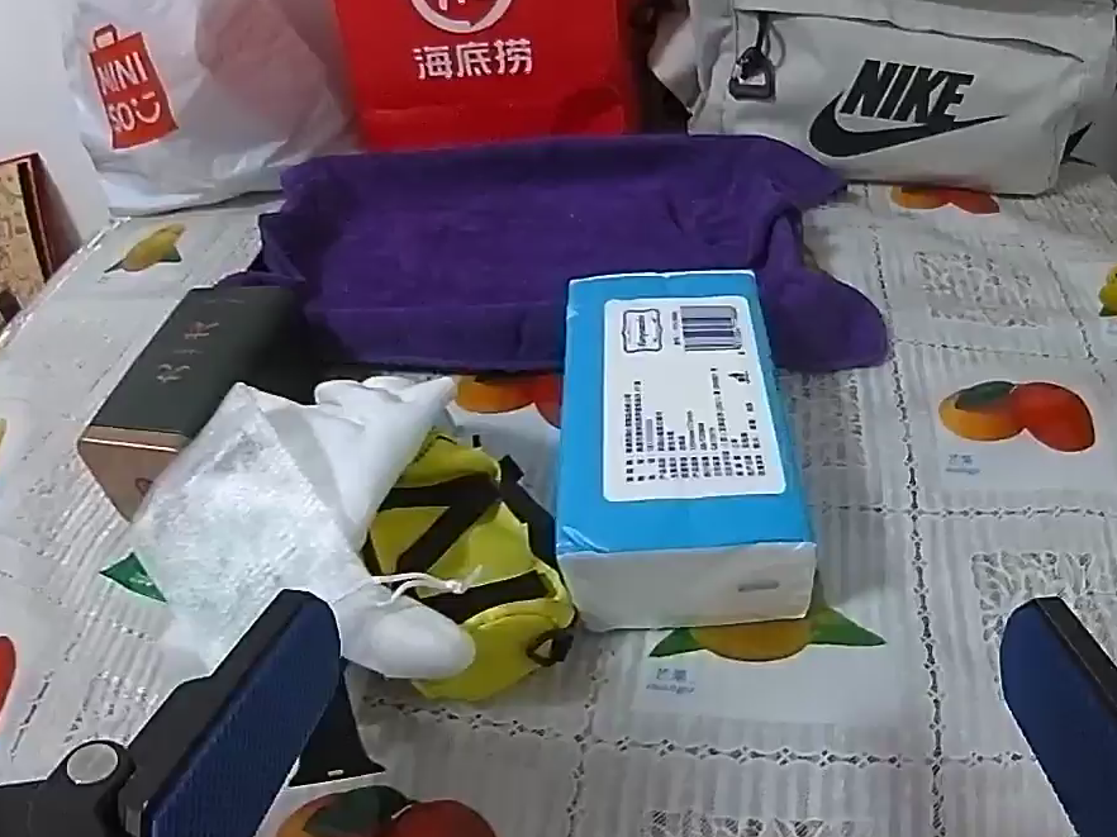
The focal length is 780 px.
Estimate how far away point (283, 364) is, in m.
0.360
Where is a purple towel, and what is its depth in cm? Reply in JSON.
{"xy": [440, 260], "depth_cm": 48.4}
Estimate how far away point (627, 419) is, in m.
0.297
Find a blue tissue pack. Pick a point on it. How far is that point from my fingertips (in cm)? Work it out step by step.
Where the fingertips would meet: pixel (678, 589), depth ≈ 12.9 cm
Blue tissue pack: pixel (679, 476), depth ≈ 27.6 cm
Ahead = object depth - fingertip depth = 27.6 - 12.9 = 14.7 cm
Right of the fingertips ≈ 0.2 cm
Down from the fingertips ≈ 0.0 cm
Distance = √(ahead² + right² + down²) = √(14.7² + 0.2² + 0.0²) = 14.7 cm
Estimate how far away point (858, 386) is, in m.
0.397
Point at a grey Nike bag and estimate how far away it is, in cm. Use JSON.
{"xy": [897, 60], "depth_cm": 50.1}
